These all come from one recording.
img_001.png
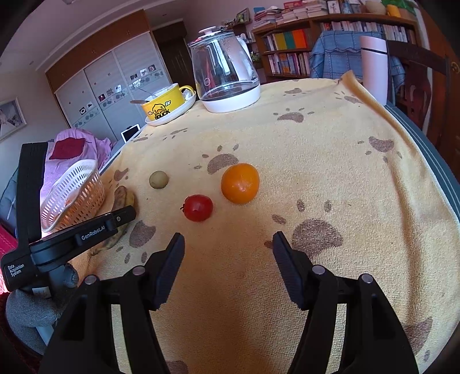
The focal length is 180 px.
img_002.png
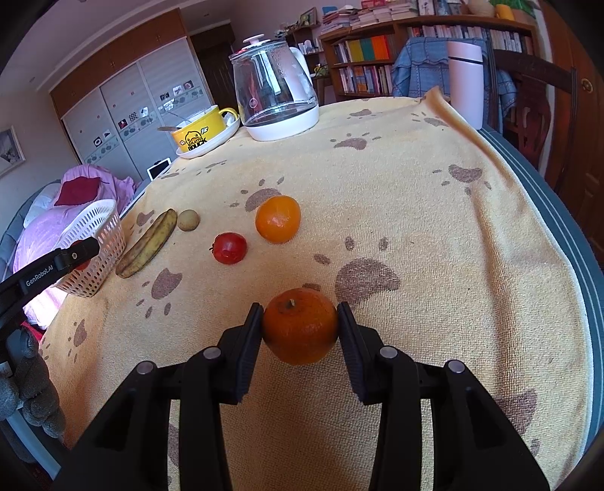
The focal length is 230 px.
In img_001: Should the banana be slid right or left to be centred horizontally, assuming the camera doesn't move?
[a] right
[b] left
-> a
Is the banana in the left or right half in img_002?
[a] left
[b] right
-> a
